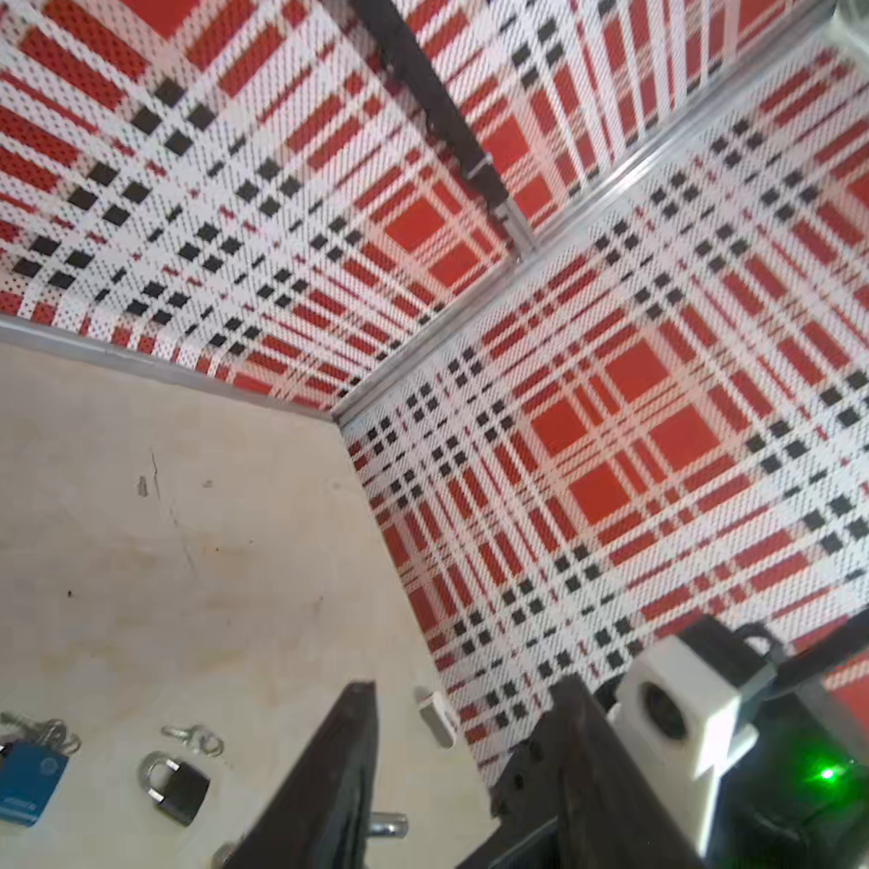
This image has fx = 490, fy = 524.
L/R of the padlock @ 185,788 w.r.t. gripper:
left
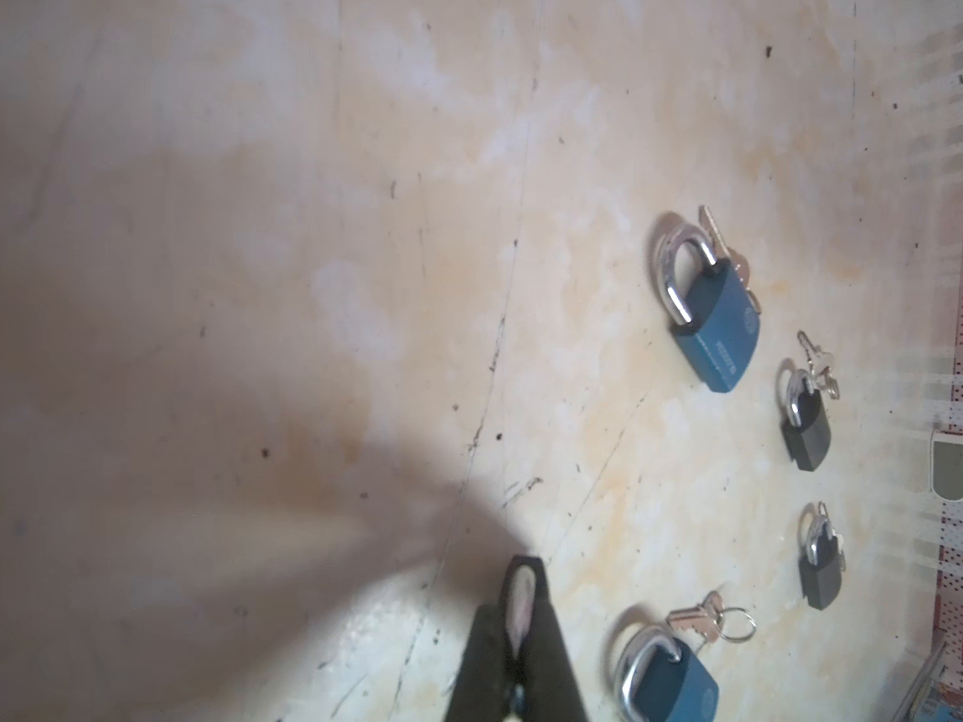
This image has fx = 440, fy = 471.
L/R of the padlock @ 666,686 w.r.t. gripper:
right
